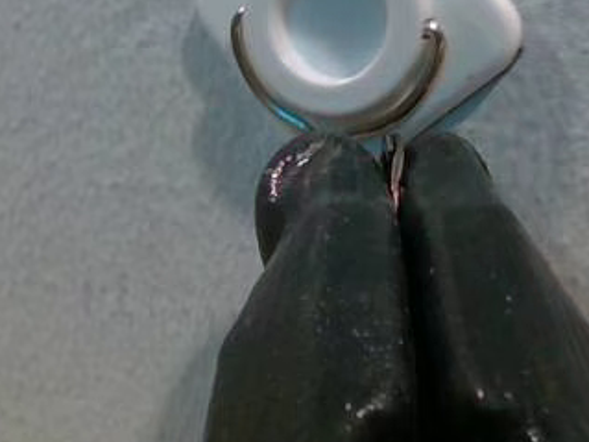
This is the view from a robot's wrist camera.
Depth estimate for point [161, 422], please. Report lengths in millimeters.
Roughly 166 millimeters
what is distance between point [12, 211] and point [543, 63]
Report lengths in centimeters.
Roughly 12.2 centimeters
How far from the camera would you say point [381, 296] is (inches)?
Roughly 2.7 inches
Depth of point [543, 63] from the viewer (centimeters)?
Roughly 10.7 centimeters
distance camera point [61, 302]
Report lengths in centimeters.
Roughly 17.2 centimeters
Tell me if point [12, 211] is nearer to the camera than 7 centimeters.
No
